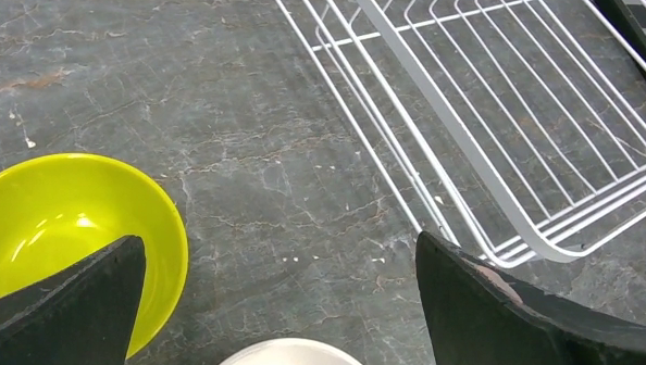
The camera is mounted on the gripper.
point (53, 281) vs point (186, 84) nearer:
point (53, 281)
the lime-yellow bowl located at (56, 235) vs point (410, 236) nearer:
lime-yellow bowl located at (56, 235)
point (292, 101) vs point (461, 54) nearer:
point (292, 101)
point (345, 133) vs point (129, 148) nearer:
point (129, 148)
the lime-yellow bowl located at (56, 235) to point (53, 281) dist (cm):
17.7
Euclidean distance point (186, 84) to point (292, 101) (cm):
8.0
